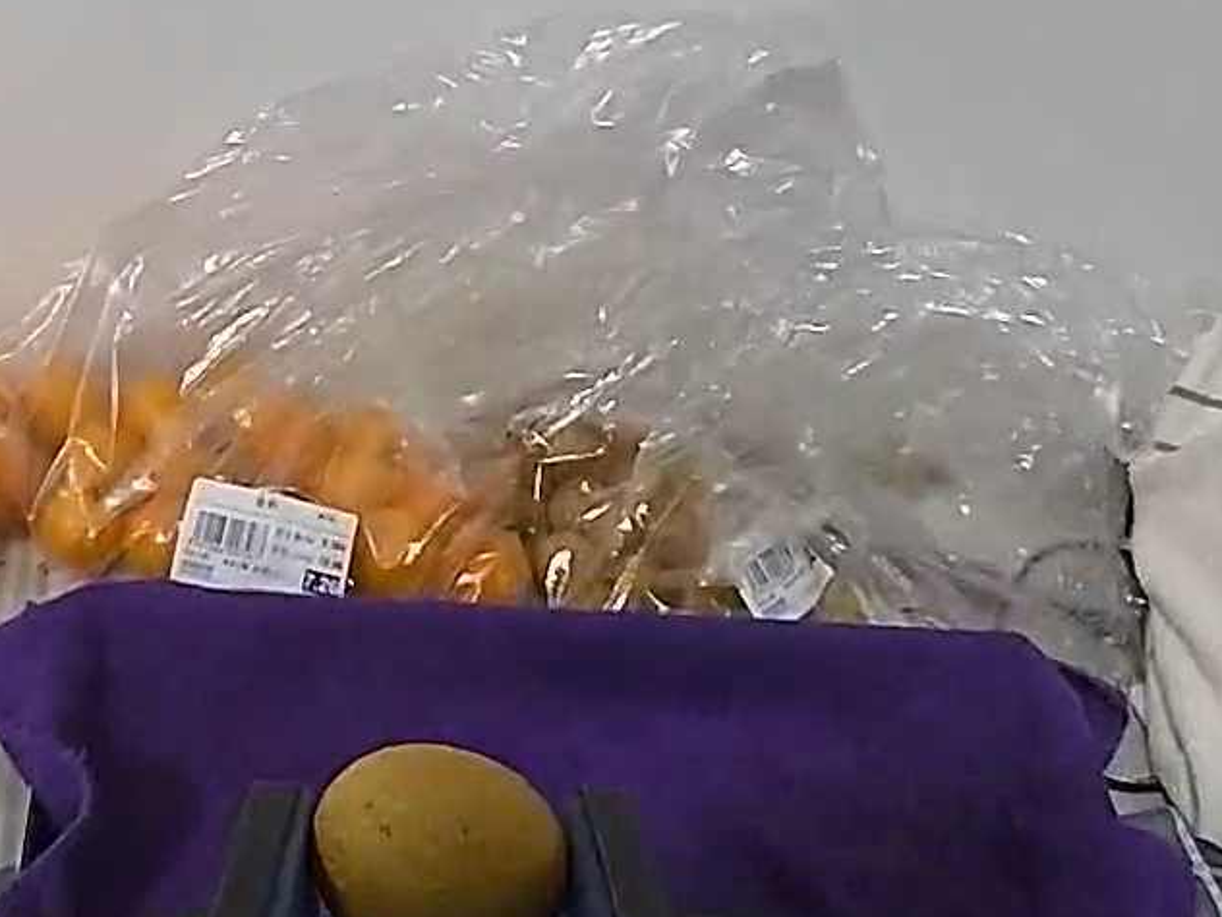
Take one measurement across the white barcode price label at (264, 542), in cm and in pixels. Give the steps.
Real size ≈ 5.7 cm
Edges: (180, 528), (350, 558)
Size in pixels = √((350 - 180)² + (558 - 528)²) = 173 px
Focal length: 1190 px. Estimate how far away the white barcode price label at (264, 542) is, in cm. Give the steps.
Distance from the camera = focal length × real size / size in pixels = 1190 × 5.7 / 173 = 39.2 cm
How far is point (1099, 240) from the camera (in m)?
0.486
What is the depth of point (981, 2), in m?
0.402
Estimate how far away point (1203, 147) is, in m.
0.455
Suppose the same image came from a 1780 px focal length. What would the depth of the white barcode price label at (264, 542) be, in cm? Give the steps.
Distance from the camera = focal length × real size / size in pixels = 1780 × 5.7 / 173 = 58.6 cm
